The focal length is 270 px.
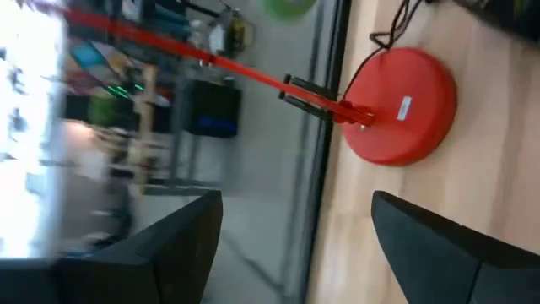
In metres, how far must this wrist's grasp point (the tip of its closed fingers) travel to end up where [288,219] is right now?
1.924

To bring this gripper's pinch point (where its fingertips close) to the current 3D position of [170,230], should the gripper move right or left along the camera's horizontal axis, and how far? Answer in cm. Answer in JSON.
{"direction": "left", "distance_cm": 3.7}

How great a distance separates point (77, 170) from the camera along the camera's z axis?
329.8 centimetres

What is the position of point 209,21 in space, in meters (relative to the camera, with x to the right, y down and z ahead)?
(-0.803, -1.706, 3.484)

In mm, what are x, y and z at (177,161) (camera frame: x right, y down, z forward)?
(-1049, 78, 3025)

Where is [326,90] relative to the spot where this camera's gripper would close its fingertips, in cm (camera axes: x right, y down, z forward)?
(5.1, -9.2, 20.3)

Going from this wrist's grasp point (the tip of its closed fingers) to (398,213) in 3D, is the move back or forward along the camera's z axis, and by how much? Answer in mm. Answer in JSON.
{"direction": "back", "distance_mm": 24}

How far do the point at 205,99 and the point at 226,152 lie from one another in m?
0.634

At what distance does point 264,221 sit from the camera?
7.371 ft

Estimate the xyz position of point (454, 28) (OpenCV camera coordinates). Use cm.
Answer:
(20.4, -14.2, 30.3)

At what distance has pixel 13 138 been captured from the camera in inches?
116.06

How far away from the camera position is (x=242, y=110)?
9.224ft

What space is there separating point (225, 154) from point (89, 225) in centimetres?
216.0

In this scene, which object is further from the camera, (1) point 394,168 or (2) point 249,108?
(2) point 249,108

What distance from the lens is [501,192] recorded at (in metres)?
0.253

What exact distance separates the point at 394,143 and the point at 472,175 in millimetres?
83

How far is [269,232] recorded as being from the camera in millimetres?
2169

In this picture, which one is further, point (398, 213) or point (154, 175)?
point (154, 175)

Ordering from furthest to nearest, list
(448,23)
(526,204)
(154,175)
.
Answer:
(154,175) > (448,23) > (526,204)

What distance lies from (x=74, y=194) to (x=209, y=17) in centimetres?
281.5

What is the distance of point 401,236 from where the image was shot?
0.085 meters

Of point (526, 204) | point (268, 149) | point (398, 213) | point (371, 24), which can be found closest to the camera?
point (398, 213)

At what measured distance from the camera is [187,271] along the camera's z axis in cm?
7.4

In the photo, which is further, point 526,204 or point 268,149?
point 268,149

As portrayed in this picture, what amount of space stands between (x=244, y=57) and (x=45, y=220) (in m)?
3.127

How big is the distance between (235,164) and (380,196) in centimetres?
276.8

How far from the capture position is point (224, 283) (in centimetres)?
277.7
